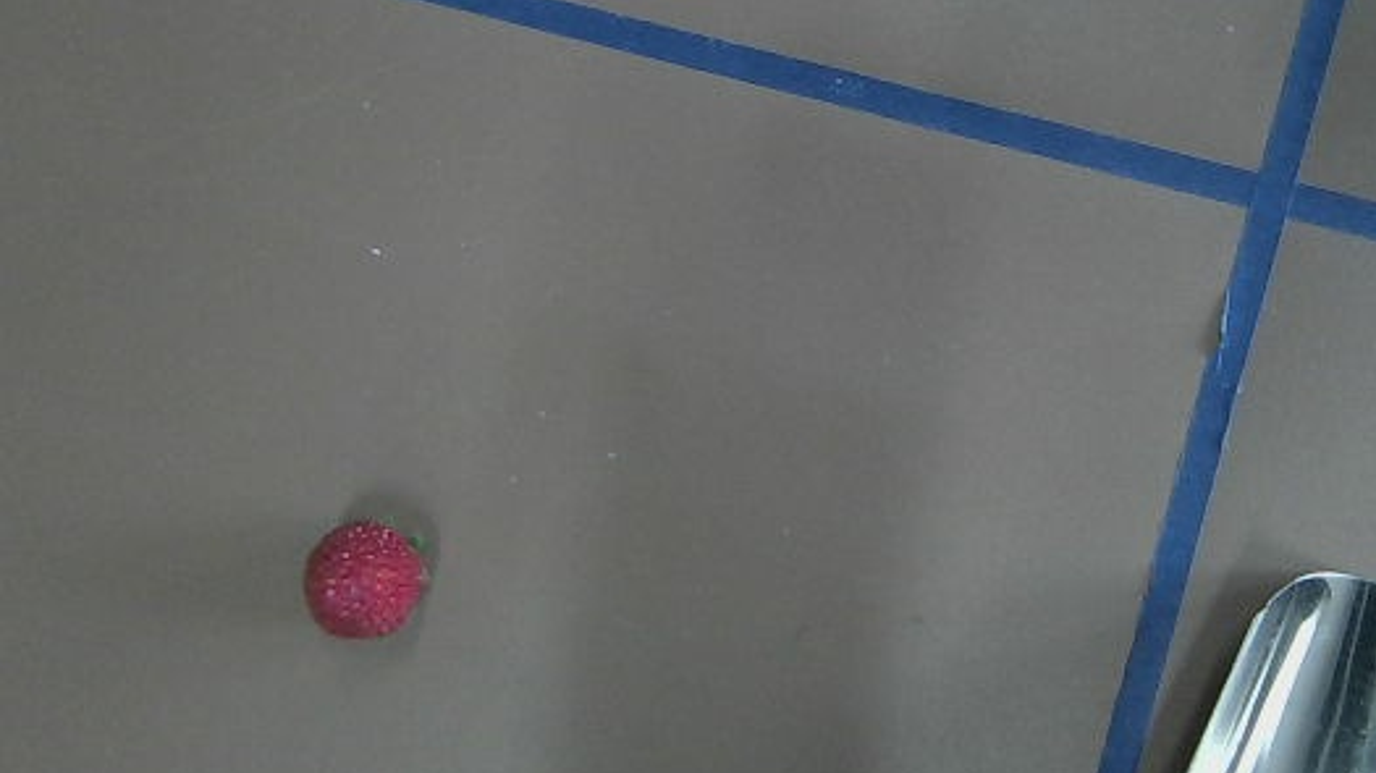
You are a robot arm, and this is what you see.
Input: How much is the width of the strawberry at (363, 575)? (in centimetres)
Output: The strawberry at (363, 575): about 3.0 cm.
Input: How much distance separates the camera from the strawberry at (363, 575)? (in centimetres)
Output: Around 32.3 cm.
